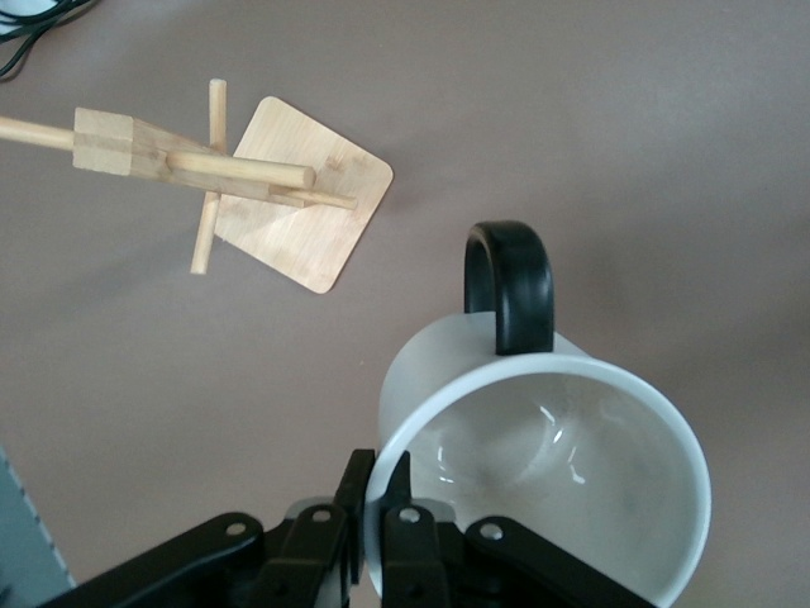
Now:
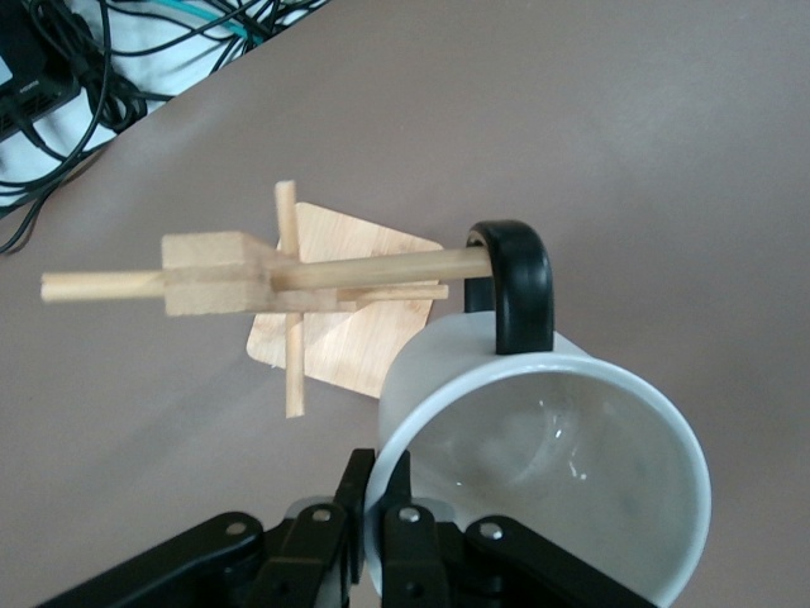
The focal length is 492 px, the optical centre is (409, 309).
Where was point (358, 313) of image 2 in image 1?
[304, 210]
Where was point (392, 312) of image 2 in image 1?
[334, 216]
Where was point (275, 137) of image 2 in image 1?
[261, 27]
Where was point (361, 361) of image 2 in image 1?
[299, 252]
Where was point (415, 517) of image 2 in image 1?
on the gripper
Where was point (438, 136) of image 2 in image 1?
[412, 62]
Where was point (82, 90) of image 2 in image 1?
out of view
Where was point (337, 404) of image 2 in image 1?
[272, 285]
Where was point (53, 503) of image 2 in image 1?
[20, 312]
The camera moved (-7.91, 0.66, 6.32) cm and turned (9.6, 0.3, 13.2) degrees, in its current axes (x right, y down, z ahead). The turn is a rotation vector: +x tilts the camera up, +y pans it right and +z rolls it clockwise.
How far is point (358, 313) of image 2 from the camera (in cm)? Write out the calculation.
Same point in image 1: (304, 210)
Lens distortion: small
Corrected for the turn = (304, 210) rotated by (-9.6, -0.3, -13.2) degrees = (293, 319)
Parallax in x = 293 - 358 = -65 px
Pixels from centre = 293 - 409 = -116 px
Depth = (focal length * move right - pixels from centre * move ahead) / parallax = (492 * (-7.91) - (-116) * 6.32) / (-65) = (-3891.72 - (-733.12)) / (-65) = -3158.6 / (-65) = 48.6 cm
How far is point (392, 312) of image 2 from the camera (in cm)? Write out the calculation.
Same point in image 1: (334, 216)
Lens distortion: small
Corrected for the turn = (334, 216) rotated by (-9.6, -0.3, -13.2) degrees = (323, 318)
Parallax in x = 323 - 392 = -69 px
Pixels from centre = 323 - 409 = -86 px
Depth = (focal length * move right - pixels from centre * move ahead) / parallax = (492 * (-7.91) - (-86) * 6.32) / (-69) = (-3891.72 - (-543.52)) / (-69) = -3348.2 / (-69) = 48.5 cm
